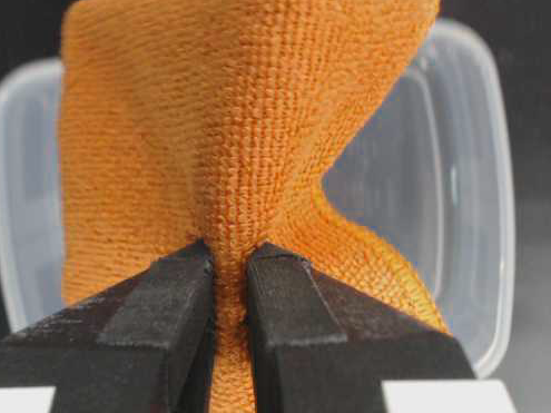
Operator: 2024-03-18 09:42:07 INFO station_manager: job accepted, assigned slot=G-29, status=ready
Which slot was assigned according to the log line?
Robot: Slot G-29.
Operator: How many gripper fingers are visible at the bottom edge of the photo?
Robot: Two gripper fingers are visible.
Operator: If I'm looking through this camera, how far away is the surface at (450,356)?
Robot: 3.6in
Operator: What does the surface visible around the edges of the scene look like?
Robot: The surface is dark and appears plain.
Operator: Please compare the surface at (259,318) and the surface at (10,394) and say which is nearer to the camera.
Robot: the surface at (10,394)
Operator: Does the orange towel @ (234,147) lie farther from the camera than the surface at (121,380)?
Robot: yes
Operator: Work out which of the surface at (284,315) and the surface at (21,277) is closer to the camera.
Robot: the surface at (284,315)
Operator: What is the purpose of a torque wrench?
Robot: A torque wrench is used to tighten a fastener to a specified torque.
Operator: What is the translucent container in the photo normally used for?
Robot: It is normally used for storing or holding items.
